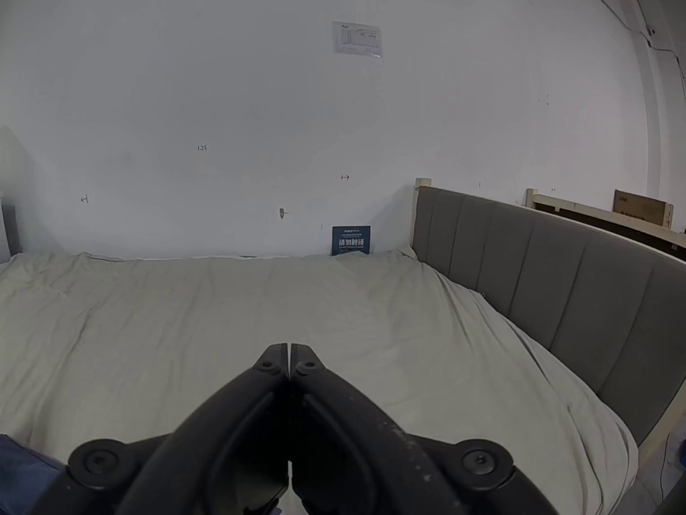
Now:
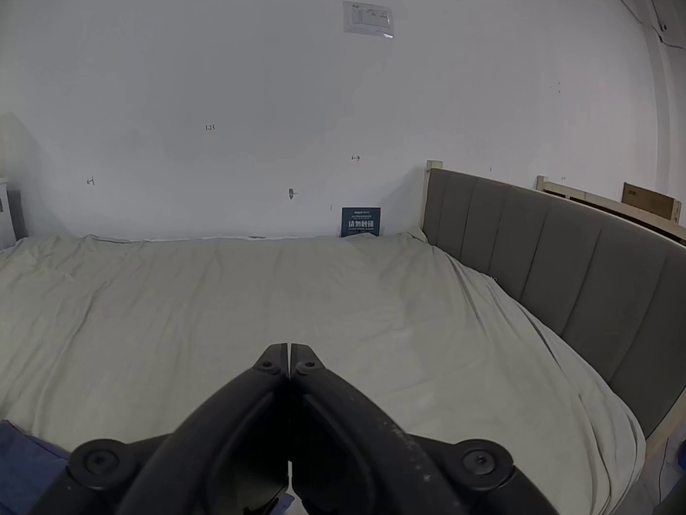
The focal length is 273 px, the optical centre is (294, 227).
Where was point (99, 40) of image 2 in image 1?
[94, 58]
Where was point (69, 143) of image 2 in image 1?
[63, 160]
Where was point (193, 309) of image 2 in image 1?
[185, 329]
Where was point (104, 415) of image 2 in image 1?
[99, 430]
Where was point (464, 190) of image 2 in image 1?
[452, 208]
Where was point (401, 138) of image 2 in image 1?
[389, 156]
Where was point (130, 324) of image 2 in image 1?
[123, 342]
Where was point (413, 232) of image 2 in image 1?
[402, 249]
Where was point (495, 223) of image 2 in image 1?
[482, 239]
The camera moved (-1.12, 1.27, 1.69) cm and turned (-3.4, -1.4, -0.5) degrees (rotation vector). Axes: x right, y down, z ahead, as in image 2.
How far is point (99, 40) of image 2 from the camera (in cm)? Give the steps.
In image 1: (94, 58)
Lens distortion: too large to triangulate
Estimated depth ≈ 89.0 cm
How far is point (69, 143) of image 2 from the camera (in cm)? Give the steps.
In image 1: (63, 160)
Lens distortion: too large to triangulate
Estimated depth ≈ 102.7 cm
